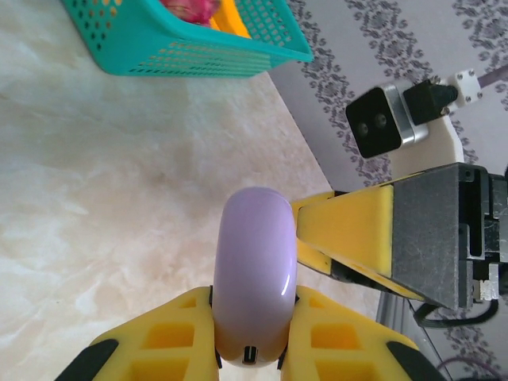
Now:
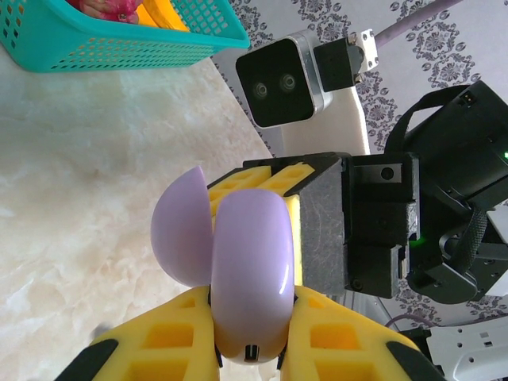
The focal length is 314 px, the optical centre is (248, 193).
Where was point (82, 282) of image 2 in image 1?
[145, 288]
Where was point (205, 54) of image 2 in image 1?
[265, 66]
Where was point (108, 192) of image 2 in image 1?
[172, 197]
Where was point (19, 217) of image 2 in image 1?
[91, 215]
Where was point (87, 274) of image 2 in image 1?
[150, 280]
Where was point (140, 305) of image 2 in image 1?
hidden
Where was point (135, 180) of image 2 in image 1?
[197, 187]
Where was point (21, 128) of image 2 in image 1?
[98, 128]
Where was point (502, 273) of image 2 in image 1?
out of view
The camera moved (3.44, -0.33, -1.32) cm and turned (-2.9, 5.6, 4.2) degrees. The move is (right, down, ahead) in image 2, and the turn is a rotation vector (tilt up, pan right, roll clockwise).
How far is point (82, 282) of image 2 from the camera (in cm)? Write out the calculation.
In image 1: (145, 288)
Lens distortion: small
With the camera's turn undone = (145, 288) rotated by (2.9, -5.6, -4.2) degrees = (119, 283)
Parallax in x = 119 - 82 = 37 px
Pixels from centre = 119 - 248 = -129 px
Depth = (focal length * move right - pixels from centre * move ahead) / parallax = (314 * 3.44 - (-129) * (-1.32)) / 37 = (1080.16 - 170.28) / 37 = 909.88 / 37 = 24.6 cm
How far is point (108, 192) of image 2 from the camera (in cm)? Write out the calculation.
In image 1: (172, 197)
Lens distortion: small
With the camera's turn undone = (172, 197) rotated by (2.9, -5.6, -4.2) degrees = (139, 188)
Parallax in x = 139 - 108 = 31 px
Pixels from centre = 139 - 248 = -109 px
Depth = (focal length * move right - pixels from centre * move ahead) / parallax = (314 * 3.44 - (-109) * (-1.32)) / 31 = (1080.16 - 143.88) / 31 = 936.28 / 31 = 30.2 cm
